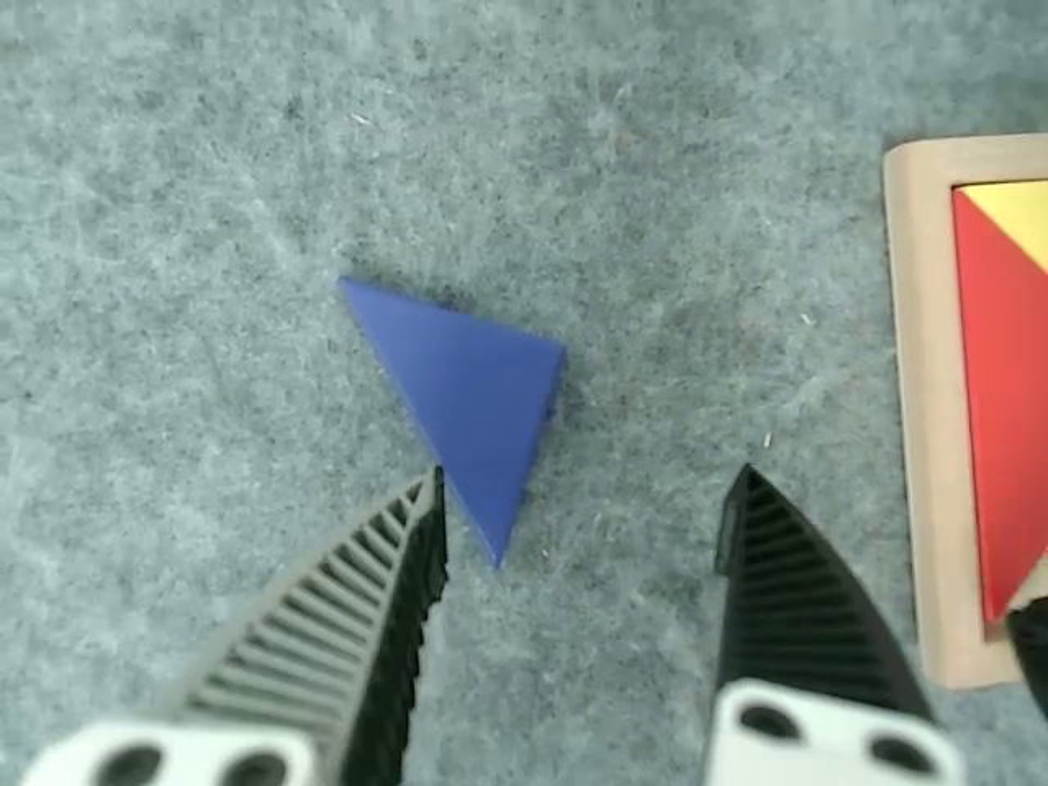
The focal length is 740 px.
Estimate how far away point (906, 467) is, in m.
0.172
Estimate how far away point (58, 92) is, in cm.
15.0
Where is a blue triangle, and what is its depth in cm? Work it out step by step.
Pixel: (467, 395)
Opposite edges: (417, 423), (560, 343)
Apparent size = √((560 − 417)² + (423 − 343)²) = 164 px
Actual size ≈ 3.3 cm
Distance = focal length × actual size / apparent size = 740 × 3.3 / 164 = 14.9 cm
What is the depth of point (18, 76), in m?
0.149
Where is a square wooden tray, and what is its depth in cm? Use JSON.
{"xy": [917, 411], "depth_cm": 16.6}
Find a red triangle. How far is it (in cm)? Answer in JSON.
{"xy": [1002, 377], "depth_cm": 16.4}
